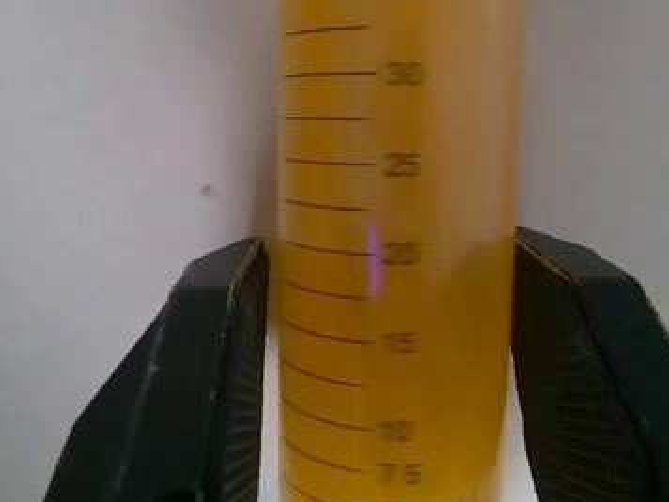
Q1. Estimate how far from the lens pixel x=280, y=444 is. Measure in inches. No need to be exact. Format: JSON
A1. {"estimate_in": 4}

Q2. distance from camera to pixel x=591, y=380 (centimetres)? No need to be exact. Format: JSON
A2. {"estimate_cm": 7}

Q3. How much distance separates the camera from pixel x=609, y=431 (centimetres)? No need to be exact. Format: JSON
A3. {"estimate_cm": 7}

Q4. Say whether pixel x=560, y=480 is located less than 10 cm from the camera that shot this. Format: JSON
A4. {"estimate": true}

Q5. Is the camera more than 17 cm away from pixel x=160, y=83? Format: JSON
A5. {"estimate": false}

